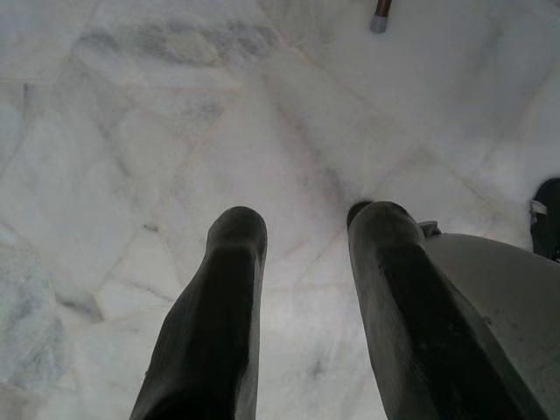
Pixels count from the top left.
* **floor pixel:** column 130, row 105
* **measured depth of the spot at column 529, row 16 (centimeters):** 52.5
